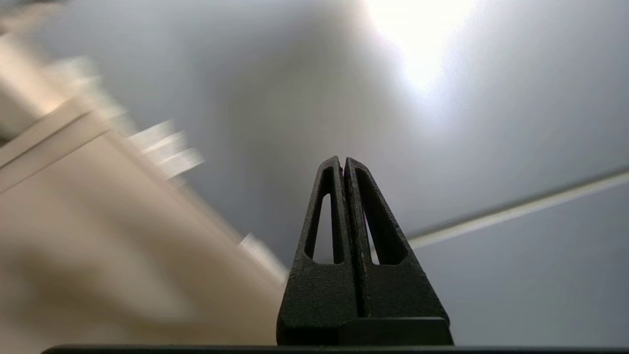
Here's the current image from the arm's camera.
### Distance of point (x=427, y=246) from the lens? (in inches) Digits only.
15.3

